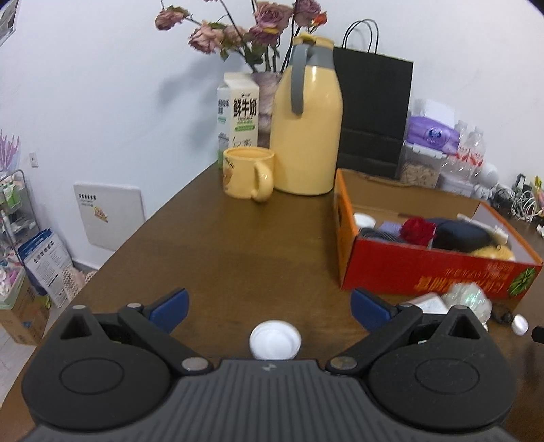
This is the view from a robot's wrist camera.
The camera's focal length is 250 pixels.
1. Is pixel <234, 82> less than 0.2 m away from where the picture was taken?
No
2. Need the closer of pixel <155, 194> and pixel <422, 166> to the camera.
Pixel <422, 166>
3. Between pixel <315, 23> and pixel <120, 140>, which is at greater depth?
Pixel <120, 140>
